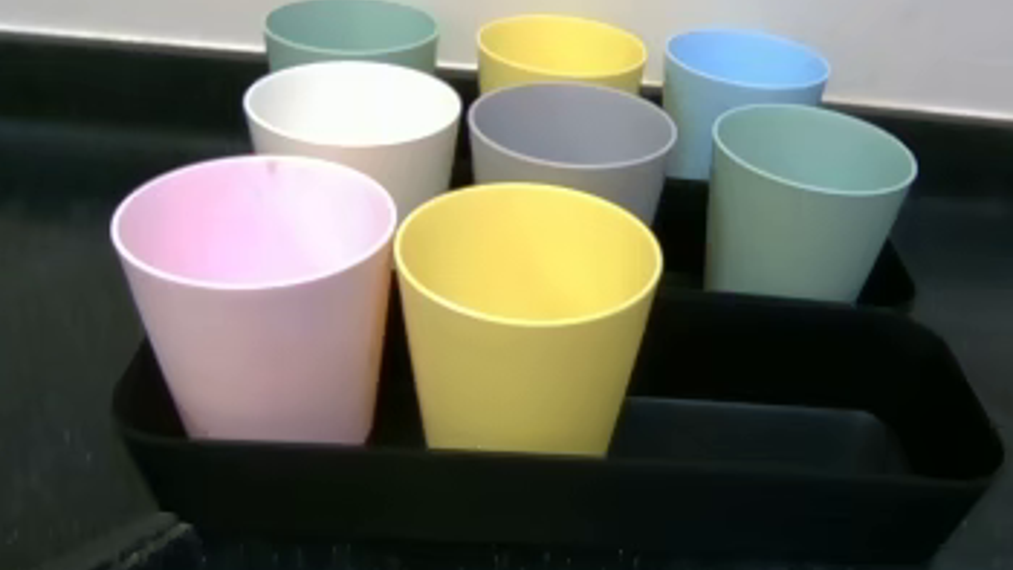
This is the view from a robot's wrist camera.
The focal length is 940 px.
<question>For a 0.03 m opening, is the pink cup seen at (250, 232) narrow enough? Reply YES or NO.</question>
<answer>NO</answer>
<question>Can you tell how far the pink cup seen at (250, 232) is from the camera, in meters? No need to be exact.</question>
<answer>Its depth is about 0.30 m.</answer>
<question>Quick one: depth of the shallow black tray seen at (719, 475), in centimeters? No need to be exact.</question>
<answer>It's 28 cm away.</answer>
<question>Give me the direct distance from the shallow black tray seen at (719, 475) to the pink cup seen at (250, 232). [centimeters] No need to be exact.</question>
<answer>17 cm or so.</answer>
